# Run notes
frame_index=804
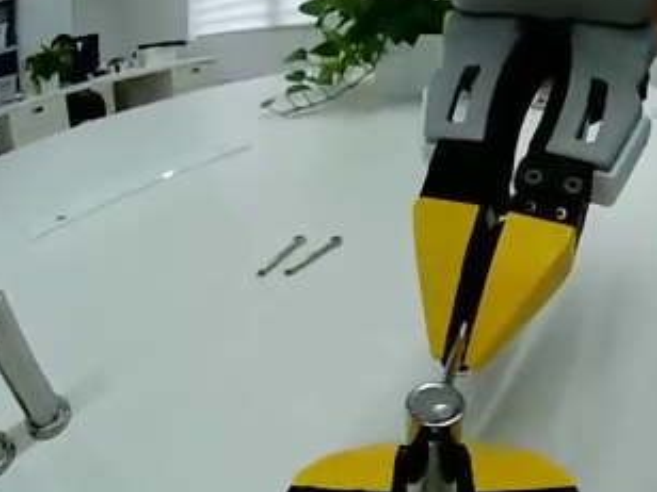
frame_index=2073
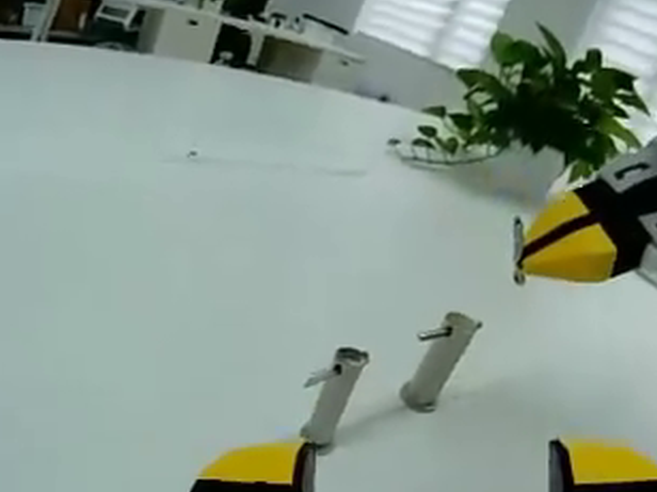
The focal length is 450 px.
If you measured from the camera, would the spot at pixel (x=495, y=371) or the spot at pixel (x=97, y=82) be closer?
the spot at pixel (x=495, y=371)

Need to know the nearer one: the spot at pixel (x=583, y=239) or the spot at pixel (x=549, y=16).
the spot at pixel (x=583, y=239)

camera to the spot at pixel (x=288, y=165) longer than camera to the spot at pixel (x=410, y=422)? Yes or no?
yes

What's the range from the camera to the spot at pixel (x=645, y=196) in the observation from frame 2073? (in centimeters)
~20.6 centimeters

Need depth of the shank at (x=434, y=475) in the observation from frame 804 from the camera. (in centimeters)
~10.4 centimeters

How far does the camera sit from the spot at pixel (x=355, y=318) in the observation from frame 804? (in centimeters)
~23.1 centimeters

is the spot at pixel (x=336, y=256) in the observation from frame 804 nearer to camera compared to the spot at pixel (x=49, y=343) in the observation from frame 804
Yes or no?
no

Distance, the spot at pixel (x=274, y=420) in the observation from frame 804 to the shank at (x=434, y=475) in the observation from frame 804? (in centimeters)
~8.6 centimeters

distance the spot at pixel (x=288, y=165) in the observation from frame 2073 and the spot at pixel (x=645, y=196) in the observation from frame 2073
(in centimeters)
~43.8 centimeters

